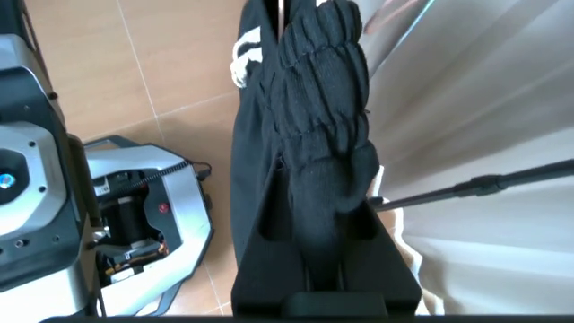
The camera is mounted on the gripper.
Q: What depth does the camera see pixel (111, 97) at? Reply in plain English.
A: The camera is separated from pixel (111, 97) by 1222 mm.
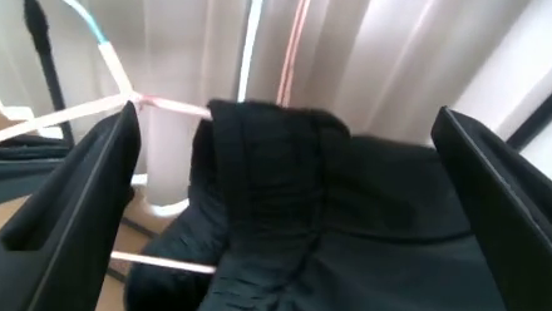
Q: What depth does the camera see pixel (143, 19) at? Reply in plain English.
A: The camera is separated from pixel (143, 19) by 779 mm.
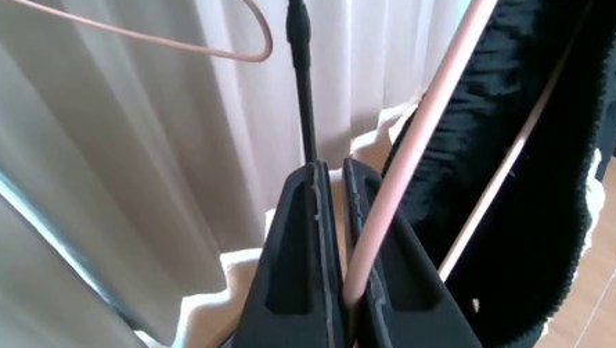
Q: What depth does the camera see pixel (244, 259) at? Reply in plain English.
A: The camera is separated from pixel (244, 259) by 1304 mm.
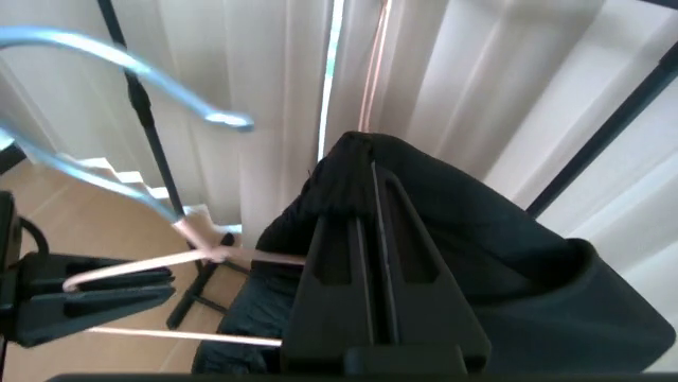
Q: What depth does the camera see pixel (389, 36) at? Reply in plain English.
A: The camera is separated from pixel (389, 36) by 604 mm.
